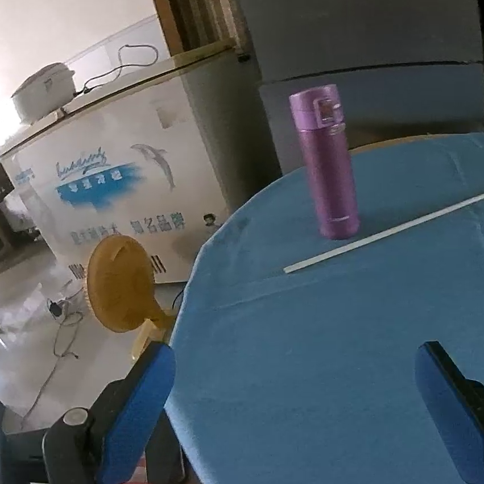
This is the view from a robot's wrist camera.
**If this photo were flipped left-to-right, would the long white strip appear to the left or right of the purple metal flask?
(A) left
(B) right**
A

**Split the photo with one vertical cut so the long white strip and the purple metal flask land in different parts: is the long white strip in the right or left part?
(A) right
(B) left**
A

